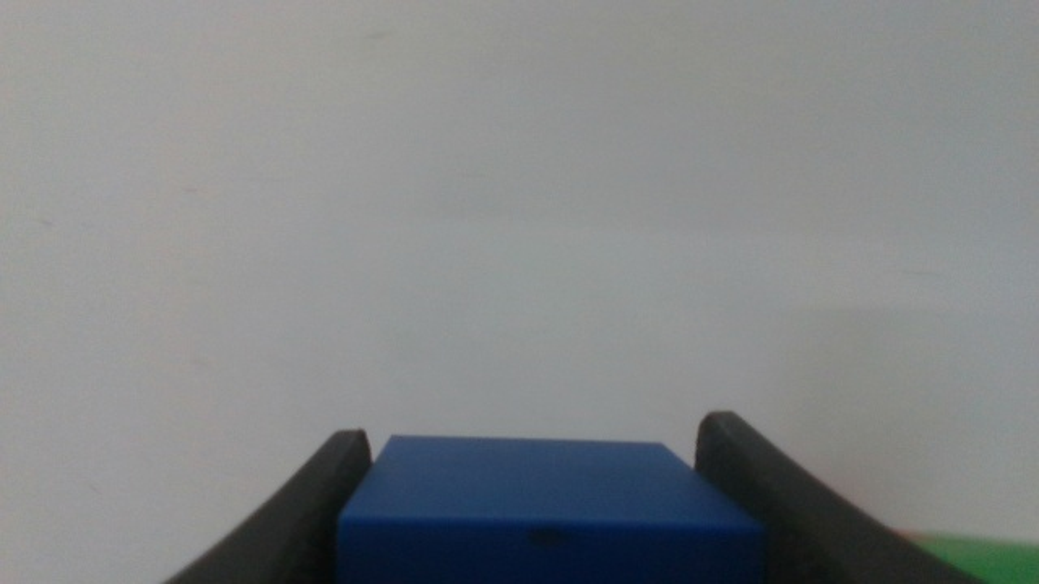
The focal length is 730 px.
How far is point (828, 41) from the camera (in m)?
0.361
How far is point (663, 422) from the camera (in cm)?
30.9
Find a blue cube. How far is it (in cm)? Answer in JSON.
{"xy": [474, 510], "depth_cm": 10.4}
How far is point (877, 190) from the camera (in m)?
0.346
